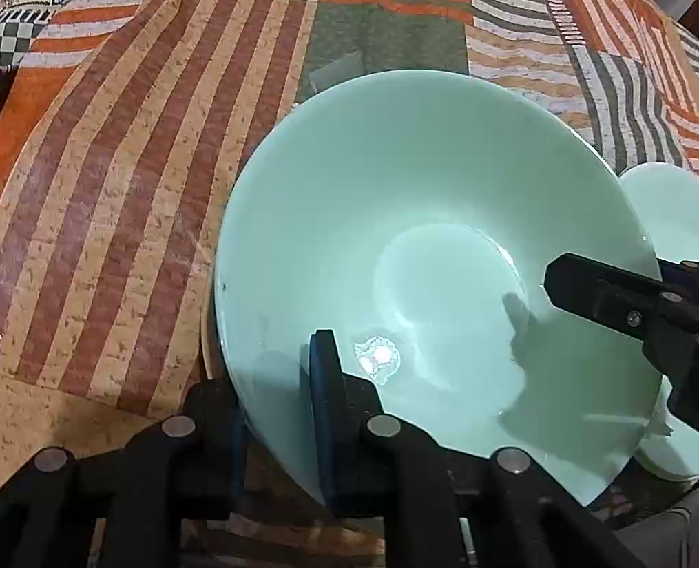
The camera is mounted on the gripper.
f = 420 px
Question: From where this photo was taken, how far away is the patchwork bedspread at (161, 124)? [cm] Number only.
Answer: 18.6

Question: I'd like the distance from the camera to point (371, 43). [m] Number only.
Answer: 0.240

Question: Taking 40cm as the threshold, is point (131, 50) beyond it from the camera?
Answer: no

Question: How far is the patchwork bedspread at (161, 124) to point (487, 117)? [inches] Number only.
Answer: 6.1

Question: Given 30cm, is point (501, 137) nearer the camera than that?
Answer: yes

